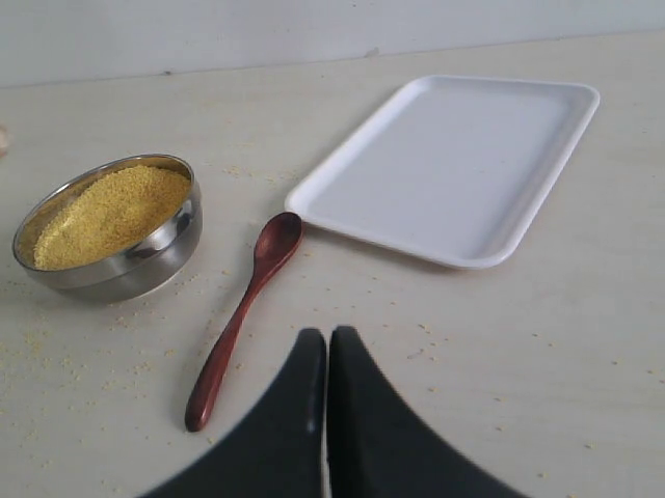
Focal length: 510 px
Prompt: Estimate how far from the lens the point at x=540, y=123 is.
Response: About 465 millimetres.

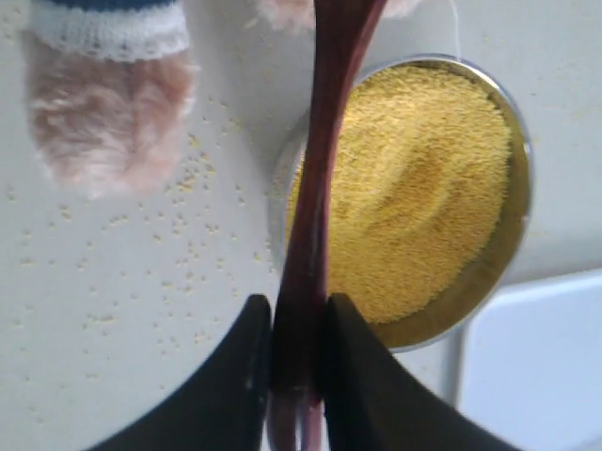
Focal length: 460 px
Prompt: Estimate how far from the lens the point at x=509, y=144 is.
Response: About 239 millimetres.

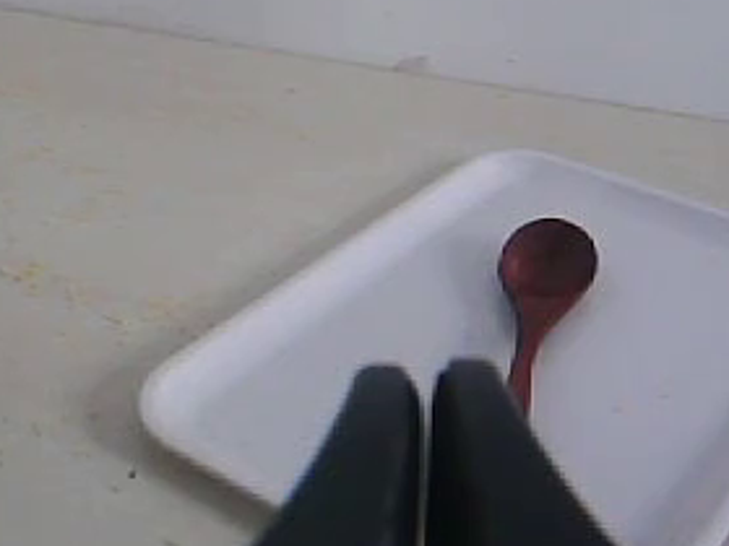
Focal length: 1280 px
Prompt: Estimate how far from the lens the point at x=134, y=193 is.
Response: About 603 millimetres.

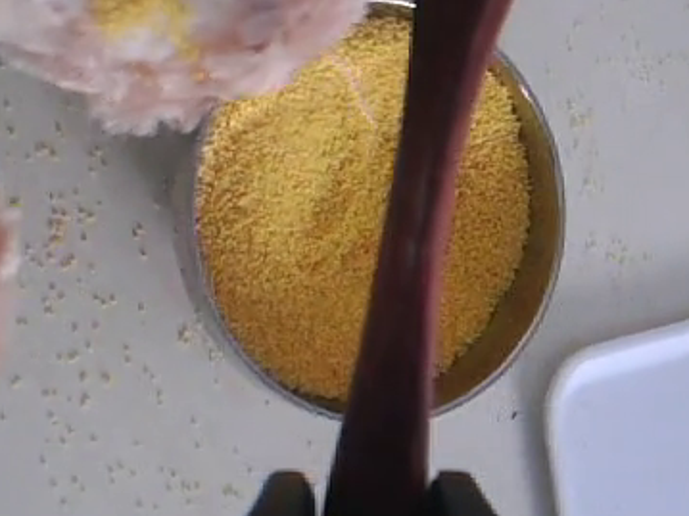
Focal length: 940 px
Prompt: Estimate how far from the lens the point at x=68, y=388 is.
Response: About 324 millimetres.

